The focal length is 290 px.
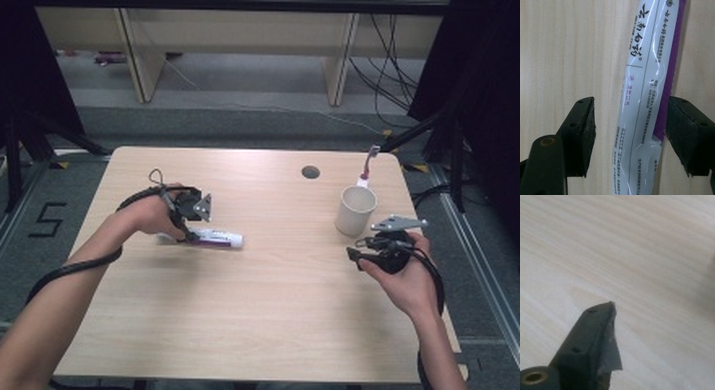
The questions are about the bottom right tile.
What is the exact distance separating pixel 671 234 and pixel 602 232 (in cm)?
5.2

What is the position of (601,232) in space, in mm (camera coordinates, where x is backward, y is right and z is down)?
(-229, -11, -46)

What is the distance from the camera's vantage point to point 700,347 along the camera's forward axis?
0.172 m

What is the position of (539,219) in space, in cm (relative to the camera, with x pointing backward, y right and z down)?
(-24.3, -6.1, -5.7)

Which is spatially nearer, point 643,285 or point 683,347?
point 683,347

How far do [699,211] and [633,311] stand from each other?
10.1 centimetres

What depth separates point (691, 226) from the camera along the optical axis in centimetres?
22.1

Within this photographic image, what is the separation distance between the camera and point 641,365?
17.1cm

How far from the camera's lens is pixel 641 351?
0.176m

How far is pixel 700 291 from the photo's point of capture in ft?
0.628

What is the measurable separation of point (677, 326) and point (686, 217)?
93 mm

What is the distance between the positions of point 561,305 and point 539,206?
3.85 inches

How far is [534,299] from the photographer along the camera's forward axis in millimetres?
205

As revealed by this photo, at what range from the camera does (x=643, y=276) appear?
203mm

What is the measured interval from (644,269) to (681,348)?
6.3 cm

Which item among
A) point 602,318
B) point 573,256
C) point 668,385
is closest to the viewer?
point 602,318

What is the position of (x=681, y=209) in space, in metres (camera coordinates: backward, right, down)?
(-0.232, 0.052, -0.066)

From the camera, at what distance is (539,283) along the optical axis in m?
0.211

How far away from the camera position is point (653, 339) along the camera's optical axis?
0.178 metres

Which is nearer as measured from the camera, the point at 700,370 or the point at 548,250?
the point at 700,370

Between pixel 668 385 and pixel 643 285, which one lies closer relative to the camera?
pixel 668 385

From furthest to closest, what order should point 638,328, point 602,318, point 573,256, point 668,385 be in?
point 573,256 > point 638,328 > point 668,385 > point 602,318
